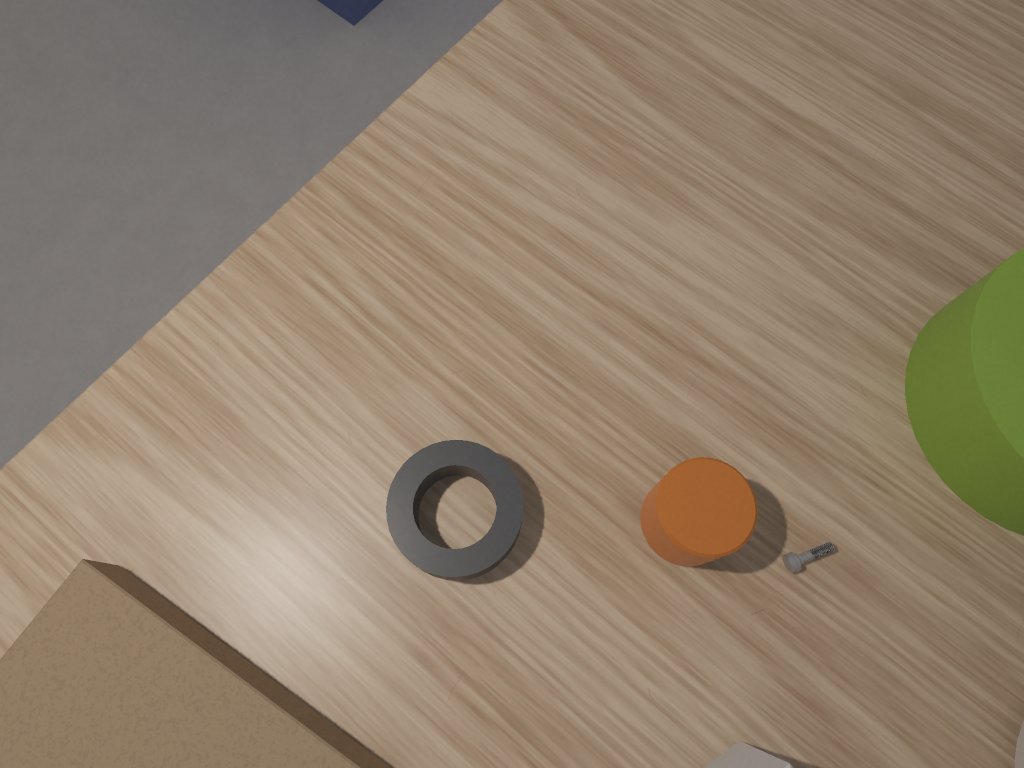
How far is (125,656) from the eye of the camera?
256mm

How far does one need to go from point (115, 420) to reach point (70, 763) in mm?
131

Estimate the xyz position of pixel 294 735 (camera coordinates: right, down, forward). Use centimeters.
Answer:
(-7.3, 11.8, 24.8)

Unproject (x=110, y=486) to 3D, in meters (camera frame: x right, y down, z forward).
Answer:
(-0.164, 0.042, 0.303)

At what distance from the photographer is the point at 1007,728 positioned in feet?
0.906

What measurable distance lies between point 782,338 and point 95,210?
1.317 metres

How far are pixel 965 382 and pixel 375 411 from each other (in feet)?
0.756

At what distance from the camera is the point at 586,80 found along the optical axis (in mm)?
370

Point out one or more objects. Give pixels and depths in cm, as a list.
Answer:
- cylinder [699,512]: 26.5 cm

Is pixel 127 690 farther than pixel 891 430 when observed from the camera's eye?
No

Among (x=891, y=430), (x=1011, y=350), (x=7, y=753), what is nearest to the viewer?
(x=7, y=753)

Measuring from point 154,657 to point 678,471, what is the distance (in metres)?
0.195

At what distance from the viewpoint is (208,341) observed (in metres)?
0.324

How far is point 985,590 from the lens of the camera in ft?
0.958

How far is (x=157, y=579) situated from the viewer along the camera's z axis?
291 mm

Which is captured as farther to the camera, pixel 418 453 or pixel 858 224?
pixel 858 224

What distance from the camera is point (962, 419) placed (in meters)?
0.280

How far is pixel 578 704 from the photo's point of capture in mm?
278
